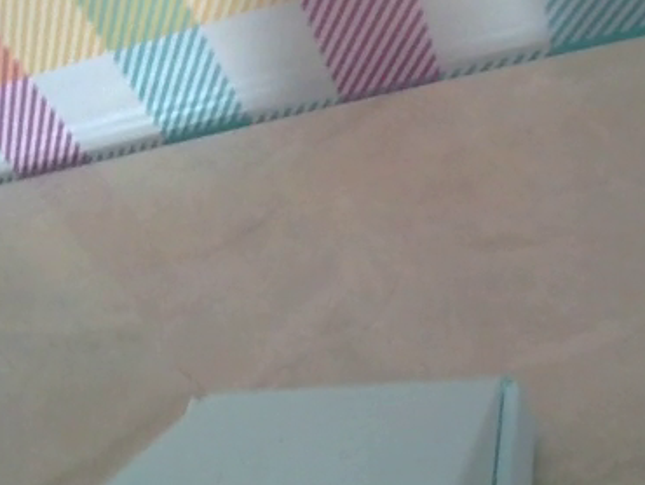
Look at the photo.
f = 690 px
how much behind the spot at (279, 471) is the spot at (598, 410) About 46 millimetres.
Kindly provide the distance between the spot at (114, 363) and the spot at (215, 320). About 70 millimetres.
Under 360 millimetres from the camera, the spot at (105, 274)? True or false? False.
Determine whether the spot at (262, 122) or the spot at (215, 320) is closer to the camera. The spot at (215, 320).
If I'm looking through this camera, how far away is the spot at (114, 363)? About 435 millimetres.
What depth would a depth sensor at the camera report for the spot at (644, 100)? About 421 millimetres.
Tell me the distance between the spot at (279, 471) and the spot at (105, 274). About 312 millimetres.
